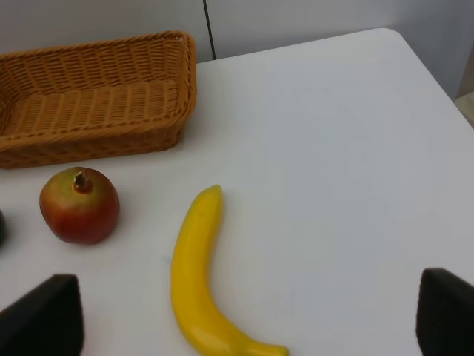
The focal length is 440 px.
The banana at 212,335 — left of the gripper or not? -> yes
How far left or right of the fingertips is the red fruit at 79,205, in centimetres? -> 14.6 centimetres to the left
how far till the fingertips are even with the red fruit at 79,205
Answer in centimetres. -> 27.3 centimetres
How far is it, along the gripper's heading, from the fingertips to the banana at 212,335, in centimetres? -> 18.1 centimetres
